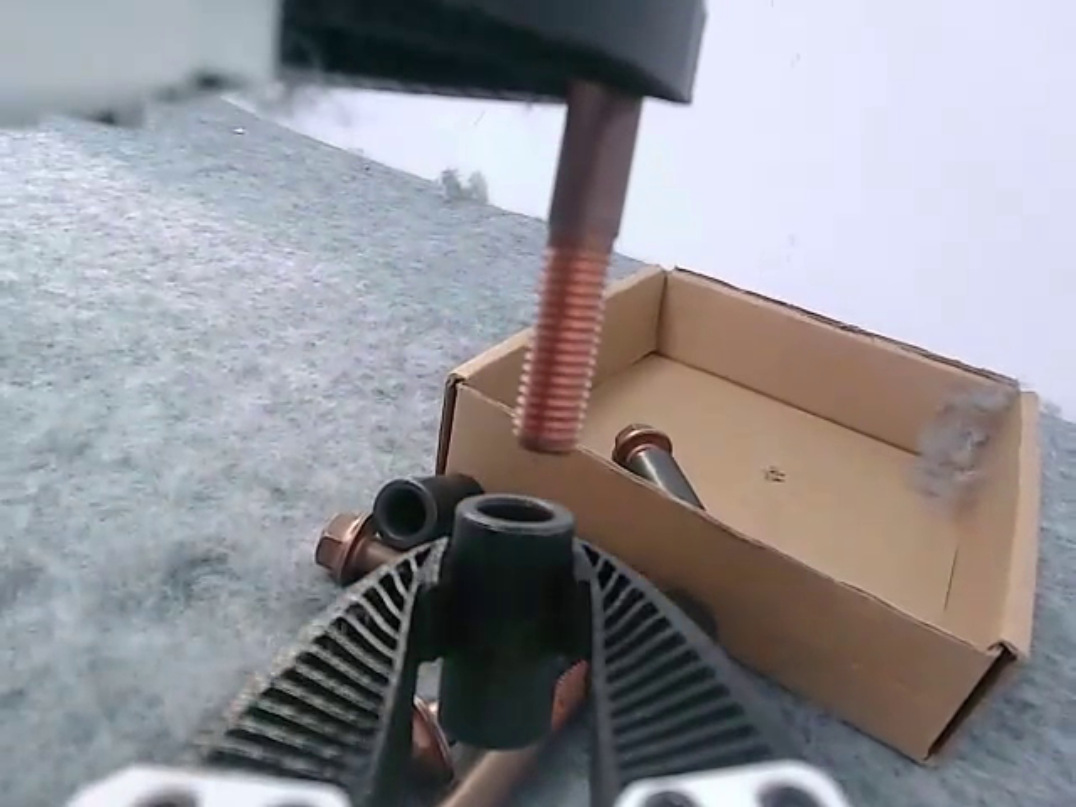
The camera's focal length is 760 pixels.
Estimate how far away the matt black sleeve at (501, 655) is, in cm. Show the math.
Actual size ≈ 3.9 cm
Edge pixels: (480, 745), (538, 500)
Size in pixels = √((538 − 480)² + (745 − 500)²) = 252 px
Distance = focal length × actual size ÷ size in pixels = 760 × 3.9 ÷ 252 = 11.8 cm
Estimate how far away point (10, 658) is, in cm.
15.9
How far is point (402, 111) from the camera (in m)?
0.526
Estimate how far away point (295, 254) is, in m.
0.376
